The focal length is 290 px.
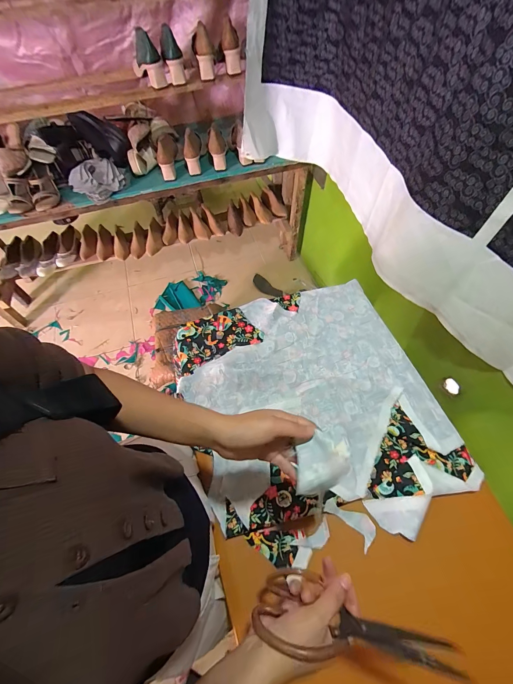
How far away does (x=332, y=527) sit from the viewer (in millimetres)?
819

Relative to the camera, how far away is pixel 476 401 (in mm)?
790

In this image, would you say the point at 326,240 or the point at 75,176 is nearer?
the point at 75,176

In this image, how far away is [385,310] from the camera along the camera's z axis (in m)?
1.087

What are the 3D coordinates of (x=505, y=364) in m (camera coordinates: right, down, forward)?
(0.583, 0.053, 0.671)

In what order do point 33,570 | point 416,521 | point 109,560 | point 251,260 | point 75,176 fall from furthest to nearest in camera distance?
point 251,260 > point 75,176 > point 416,521 > point 109,560 > point 33,570

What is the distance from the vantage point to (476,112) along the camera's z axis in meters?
0.497

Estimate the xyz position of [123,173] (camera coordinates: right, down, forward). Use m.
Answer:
(-0.514, -0.650, 1.102)

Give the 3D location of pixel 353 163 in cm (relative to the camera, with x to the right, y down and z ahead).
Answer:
(32.8, -60.5, 97.0)

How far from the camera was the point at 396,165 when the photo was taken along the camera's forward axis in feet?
2.401

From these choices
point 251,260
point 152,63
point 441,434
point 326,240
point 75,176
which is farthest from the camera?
point 251,260

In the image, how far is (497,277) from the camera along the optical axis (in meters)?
0.601

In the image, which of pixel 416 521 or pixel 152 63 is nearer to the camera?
pixel 416 521

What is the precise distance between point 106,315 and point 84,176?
74.9 centimetres

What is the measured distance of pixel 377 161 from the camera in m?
0.829

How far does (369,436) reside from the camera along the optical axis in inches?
21.49

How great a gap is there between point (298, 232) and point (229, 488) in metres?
1.343

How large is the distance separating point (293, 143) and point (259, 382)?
1002mm

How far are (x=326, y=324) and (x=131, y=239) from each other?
1178mm

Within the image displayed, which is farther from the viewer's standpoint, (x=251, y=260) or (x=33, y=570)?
(x=251, y=260)

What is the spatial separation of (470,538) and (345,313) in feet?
2.063

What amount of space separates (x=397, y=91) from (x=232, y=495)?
0.982 metres

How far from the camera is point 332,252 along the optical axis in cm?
150.7
